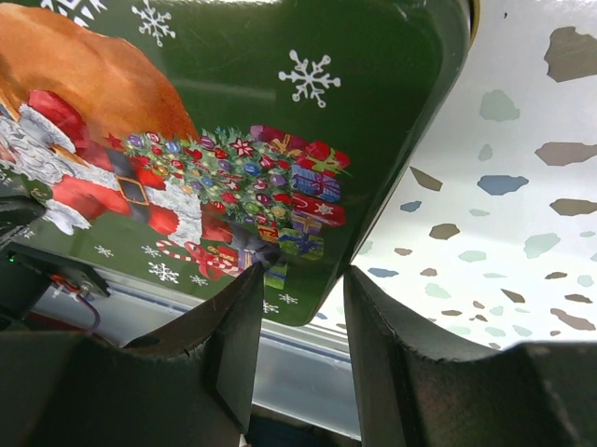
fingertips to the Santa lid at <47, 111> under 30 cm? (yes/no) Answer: Yes.
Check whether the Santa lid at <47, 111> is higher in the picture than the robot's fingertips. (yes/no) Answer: Yes.
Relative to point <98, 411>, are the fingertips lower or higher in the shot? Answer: Higher.
